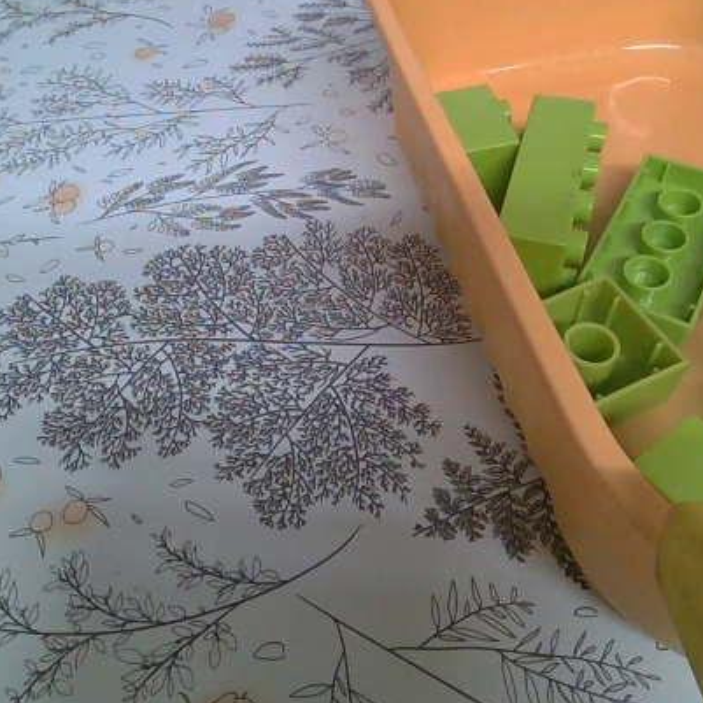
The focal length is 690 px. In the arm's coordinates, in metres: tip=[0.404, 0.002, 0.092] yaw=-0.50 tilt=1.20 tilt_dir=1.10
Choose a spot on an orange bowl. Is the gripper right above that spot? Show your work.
Orange bowl: at (695, 6)
Spot straight below the gripper: (349, 676)
Offset right in the picture: about 0.142 m
Offset up in the picture: about 0.214 m
Picture right, in the arm's axes = (cos(yaw), sin(yaw)) = (cos(-0.50), sin(-0.50)) = (0.878, -0.479)
Picture up, in the arm's axes = (-sin(yaw), cos(yaw)) = (0.479, 0.878)
Move = offset right * picture right + offset up * picture up = 0.142 * (0.878, -0.479) + 0.214 * (0.479, 0.878) = (0.227, 0.120) m
New position = tip + move = (0.404, 0.002) + (0.227, 0.120) = (0.631, 0.122) m
Length of the move = sqrt(0.227^2 + 0.120^2) = 0.257 m
Lined up (within 0.02 m)? 0.257 >= 0.02, so no
